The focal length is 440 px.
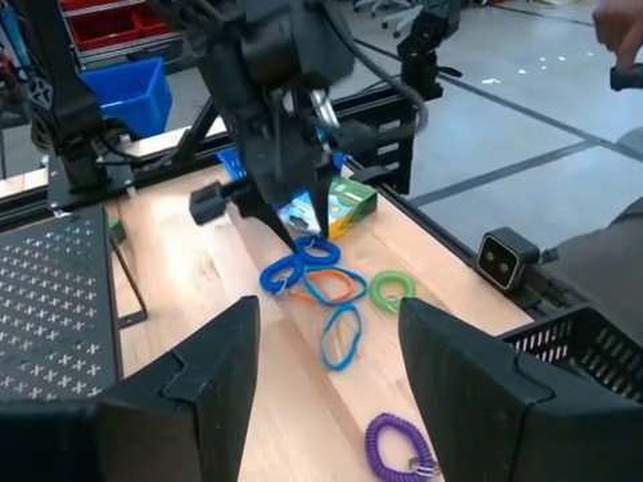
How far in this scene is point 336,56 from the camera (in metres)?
0.33

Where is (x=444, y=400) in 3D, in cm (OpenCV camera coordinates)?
(2.3, 3.0, 8.4)

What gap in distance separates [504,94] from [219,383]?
3.21m

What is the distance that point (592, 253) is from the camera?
0.67 meters

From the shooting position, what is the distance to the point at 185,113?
9.690ft

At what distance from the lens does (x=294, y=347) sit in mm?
401

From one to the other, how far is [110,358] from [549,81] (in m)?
3.39

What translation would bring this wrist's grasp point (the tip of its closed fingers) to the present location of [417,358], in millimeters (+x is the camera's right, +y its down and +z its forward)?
(18, 5, -14)

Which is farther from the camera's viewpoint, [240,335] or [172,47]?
[172,47]

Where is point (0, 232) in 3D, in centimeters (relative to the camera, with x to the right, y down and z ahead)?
(-46.0, -1.3, 58.8)

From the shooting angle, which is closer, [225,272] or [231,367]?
[231,367]

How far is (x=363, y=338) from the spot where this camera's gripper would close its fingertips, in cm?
30.5

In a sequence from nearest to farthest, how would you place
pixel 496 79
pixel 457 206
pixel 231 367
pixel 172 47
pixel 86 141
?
pixel 231 367
pixel 86 141
pixel 457 206
pixel 496 79
pixel 172 47

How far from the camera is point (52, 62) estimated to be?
0.50 m

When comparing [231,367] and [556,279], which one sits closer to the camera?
[231,367]

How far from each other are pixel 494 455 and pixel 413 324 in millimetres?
33

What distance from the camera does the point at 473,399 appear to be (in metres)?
0.07

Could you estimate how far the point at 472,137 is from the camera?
2480 millimetres

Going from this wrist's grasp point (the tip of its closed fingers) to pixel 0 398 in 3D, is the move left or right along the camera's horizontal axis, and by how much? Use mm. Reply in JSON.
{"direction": "left", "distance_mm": 174}

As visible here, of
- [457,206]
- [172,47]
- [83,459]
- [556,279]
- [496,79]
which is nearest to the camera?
[83,459]

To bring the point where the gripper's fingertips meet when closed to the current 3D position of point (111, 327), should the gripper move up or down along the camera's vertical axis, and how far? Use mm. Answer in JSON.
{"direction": "down", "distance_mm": 33}

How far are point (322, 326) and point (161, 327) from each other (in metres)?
0.16

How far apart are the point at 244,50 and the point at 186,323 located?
0.26 metres

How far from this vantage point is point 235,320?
0.09 meters

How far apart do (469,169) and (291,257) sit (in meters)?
1.93

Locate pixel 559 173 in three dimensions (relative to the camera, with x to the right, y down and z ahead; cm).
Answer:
(112.4, -32.1, 213.0)

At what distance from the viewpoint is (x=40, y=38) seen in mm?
480
